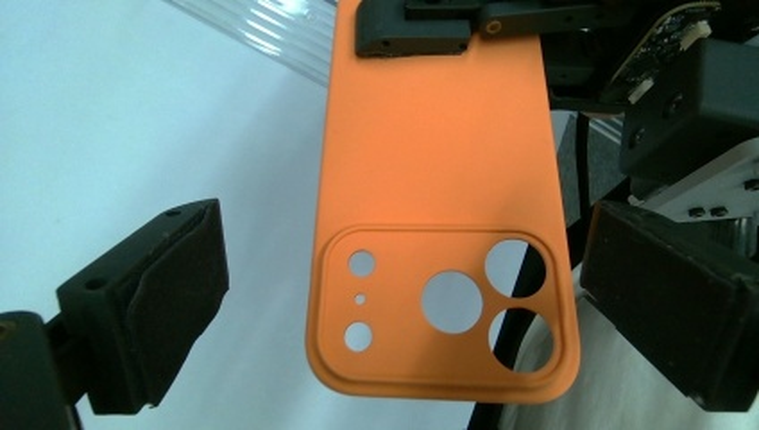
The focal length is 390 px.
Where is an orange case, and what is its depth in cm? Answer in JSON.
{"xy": [439, 187], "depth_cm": 11.8}
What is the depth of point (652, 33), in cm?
12.4
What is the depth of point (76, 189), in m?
0.221
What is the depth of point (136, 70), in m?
0.250
